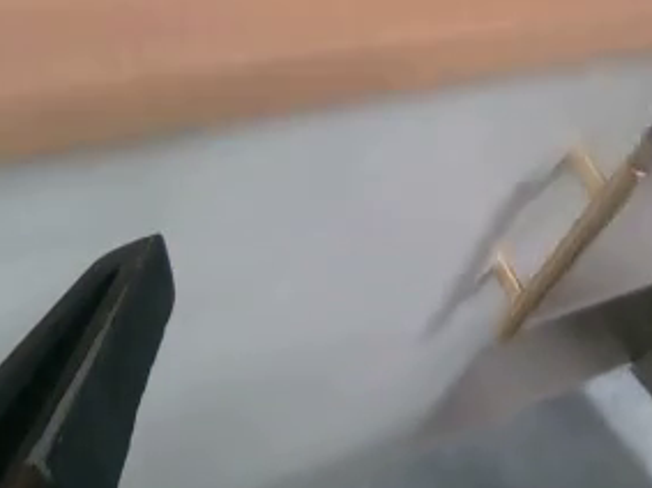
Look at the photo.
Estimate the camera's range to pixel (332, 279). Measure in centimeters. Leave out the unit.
29.8

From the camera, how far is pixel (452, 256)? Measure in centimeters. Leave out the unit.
33.8

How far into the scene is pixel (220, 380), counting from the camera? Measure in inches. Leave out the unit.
13.3

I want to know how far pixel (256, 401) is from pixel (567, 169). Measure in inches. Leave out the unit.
7.7

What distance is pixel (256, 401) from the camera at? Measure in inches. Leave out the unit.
15.3

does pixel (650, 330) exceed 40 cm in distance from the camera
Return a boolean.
true

